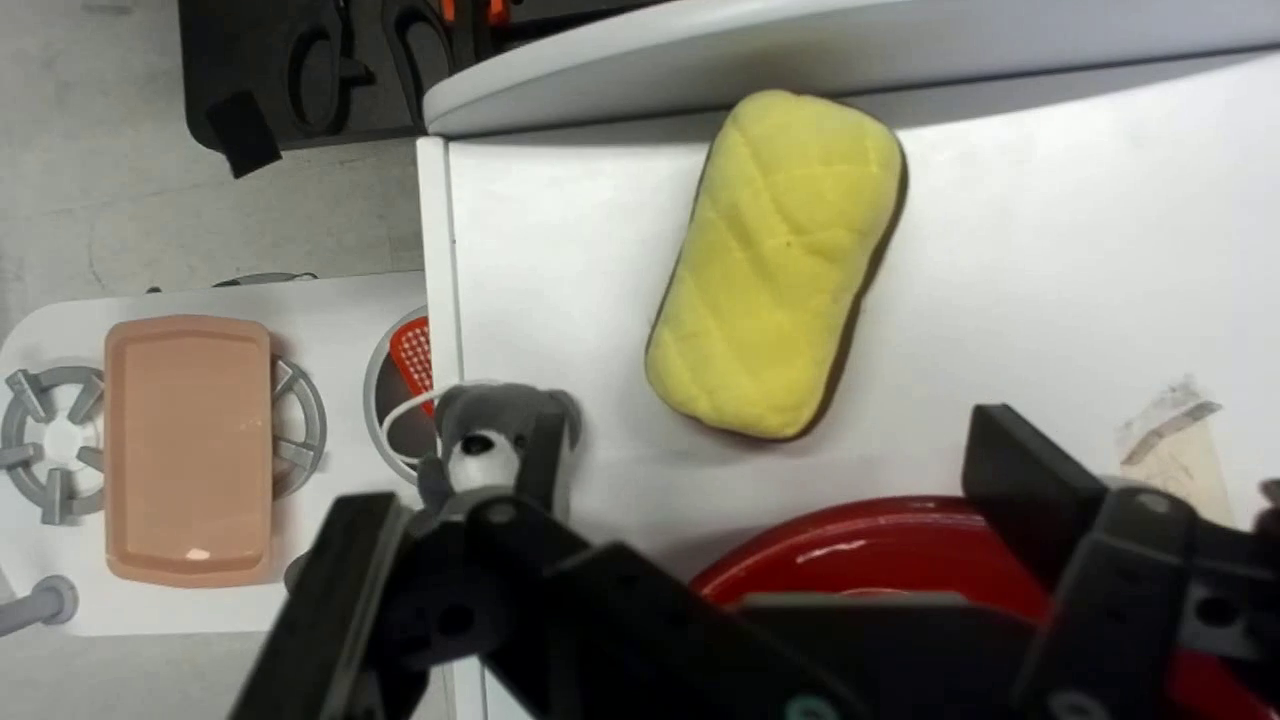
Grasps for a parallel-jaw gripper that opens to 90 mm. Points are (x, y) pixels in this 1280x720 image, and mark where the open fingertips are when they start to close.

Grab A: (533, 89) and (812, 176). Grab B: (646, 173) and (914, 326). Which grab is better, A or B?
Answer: B

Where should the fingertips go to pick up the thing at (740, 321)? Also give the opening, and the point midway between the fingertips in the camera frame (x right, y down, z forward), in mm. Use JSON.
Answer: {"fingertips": [[647, 231], [897, 318]], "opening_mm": 70, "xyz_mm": [35, -23, 197]}

